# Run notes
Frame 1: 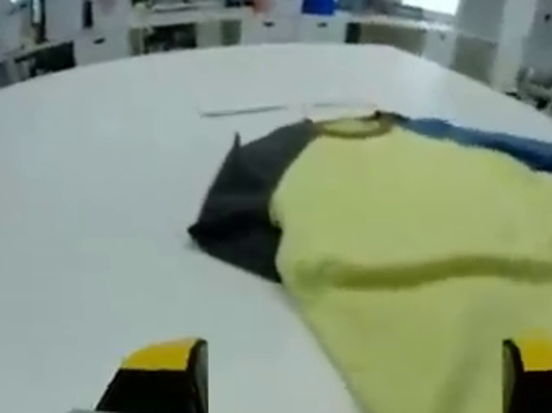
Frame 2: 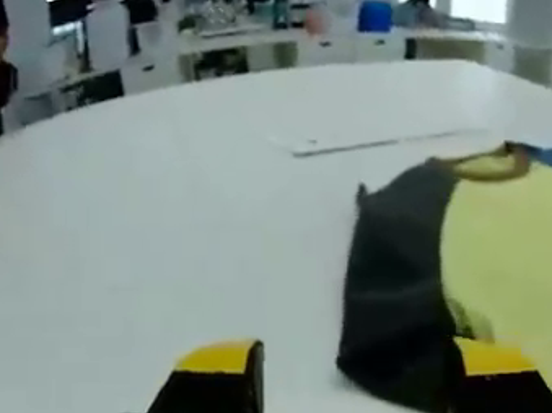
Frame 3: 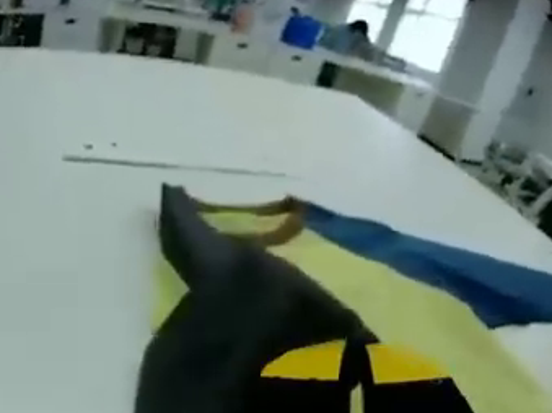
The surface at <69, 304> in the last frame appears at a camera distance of 192 mm.
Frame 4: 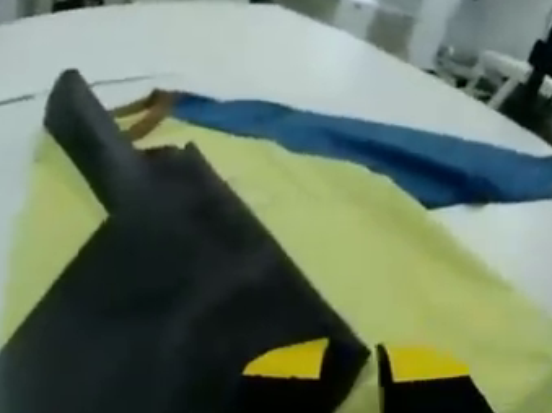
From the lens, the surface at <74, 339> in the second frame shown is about 203 mm away.
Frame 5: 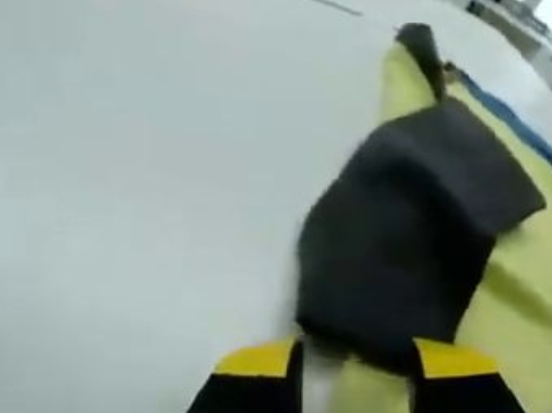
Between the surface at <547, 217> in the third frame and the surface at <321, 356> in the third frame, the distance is 2027 mm.
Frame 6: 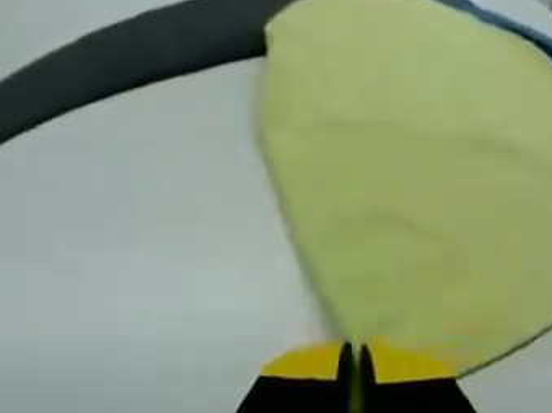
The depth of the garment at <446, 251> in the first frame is 247 mm.
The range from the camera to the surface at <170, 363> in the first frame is 95 mm.
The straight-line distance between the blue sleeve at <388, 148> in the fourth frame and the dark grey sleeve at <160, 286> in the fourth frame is 189 mm.
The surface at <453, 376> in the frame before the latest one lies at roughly 73 mm from the camera.
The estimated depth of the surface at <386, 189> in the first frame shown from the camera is 341 mm.
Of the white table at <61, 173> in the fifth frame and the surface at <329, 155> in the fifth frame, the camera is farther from the surface at <329, 155> in the fifth frame.
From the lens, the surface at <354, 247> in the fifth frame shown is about 159 mm away.
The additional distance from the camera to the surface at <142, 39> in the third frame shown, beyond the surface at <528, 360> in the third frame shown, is 3749 mm.
